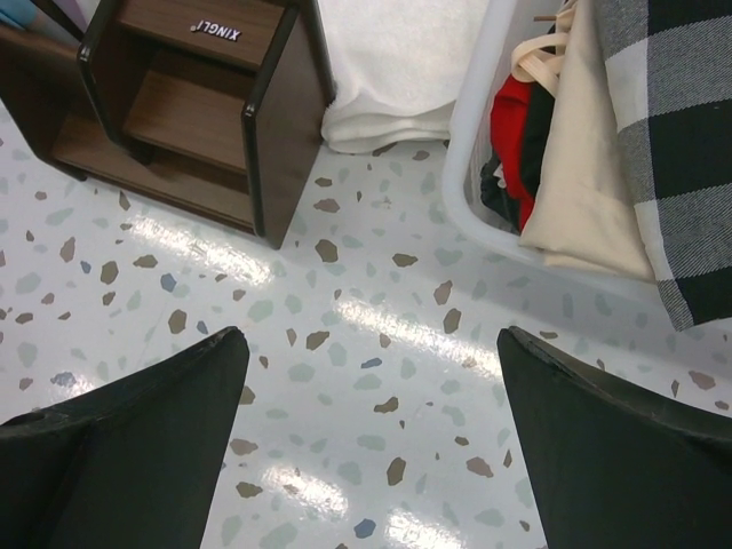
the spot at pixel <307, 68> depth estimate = 28.9 centimetres
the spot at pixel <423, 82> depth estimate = 35.1 centimetres
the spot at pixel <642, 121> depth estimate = 21.8 centimetres
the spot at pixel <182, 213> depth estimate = 36.9 centimetres
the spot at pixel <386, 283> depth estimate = 35.7 centimetres
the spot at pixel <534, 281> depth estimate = 35.6 centimetres
